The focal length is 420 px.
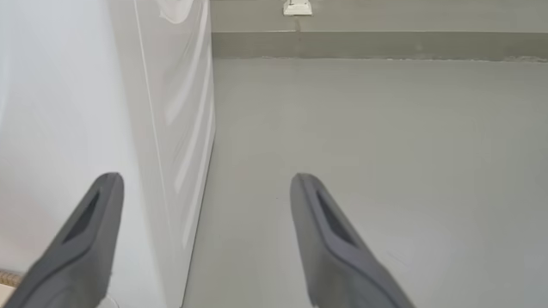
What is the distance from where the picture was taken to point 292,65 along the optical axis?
3.542 feet

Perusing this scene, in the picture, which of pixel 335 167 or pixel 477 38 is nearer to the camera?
pixel 335 167

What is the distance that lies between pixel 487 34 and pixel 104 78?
1033 millimetres

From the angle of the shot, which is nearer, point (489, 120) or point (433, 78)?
point (489, 120)

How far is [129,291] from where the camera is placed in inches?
16.26

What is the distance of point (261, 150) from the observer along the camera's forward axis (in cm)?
80.2

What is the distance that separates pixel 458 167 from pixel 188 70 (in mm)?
515

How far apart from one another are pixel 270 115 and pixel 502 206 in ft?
1.406

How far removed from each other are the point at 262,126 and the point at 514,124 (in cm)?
47.8

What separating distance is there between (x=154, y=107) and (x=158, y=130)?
23 mm

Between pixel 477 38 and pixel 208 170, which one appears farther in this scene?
pixel 477 38

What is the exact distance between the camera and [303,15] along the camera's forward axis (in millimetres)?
1131

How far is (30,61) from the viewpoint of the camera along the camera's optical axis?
0.255m

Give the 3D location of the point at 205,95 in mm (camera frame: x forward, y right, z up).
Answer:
(655, -109, 92)

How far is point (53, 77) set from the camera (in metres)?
0.262

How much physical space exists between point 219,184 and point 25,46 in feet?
1.588

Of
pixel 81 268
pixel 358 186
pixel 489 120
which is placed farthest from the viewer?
pixel 489 120

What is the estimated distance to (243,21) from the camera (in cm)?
109.3

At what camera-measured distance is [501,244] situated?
2.155ft

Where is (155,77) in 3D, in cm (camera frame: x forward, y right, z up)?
(34.9, -10.1, 6.6)

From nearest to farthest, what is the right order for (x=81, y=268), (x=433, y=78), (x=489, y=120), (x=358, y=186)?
1. (x=81, y=268)
2. (x=358, y=186)
3. (x=489, y=120)
4. (x=433, y=78)

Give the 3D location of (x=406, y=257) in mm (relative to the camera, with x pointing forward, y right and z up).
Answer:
(626, 177, -142)

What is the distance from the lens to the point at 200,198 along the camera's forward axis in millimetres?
649
